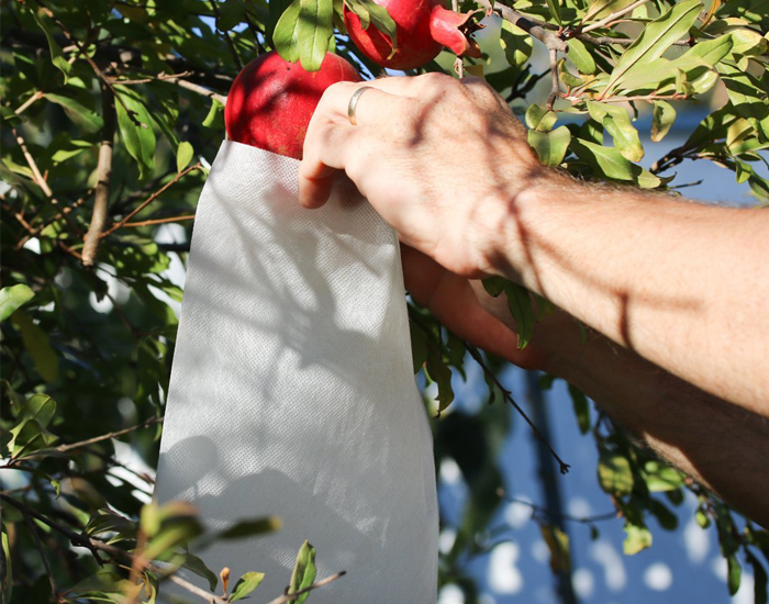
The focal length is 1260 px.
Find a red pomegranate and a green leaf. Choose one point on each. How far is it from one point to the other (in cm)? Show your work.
Red pomegranate: pixel (279, 101), depth ≈ 63.7 cm
Green leaf: pixel (136, 130), depth ≈ 78.0 cm
Gap in the image plane ≈ 10.0 cm
Depth gap = 78.0 - 63.7 = 14.3 cm
Distance = sqrt(gap in the image plane^2 + depth gap^2) = sqrt(10.0^2 + 14.3^2) = 17.4 cm
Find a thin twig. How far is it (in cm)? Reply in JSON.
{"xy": [100, 181], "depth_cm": 85.6}
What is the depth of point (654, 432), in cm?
82.1
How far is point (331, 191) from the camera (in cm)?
65.0
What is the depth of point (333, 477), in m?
0.653
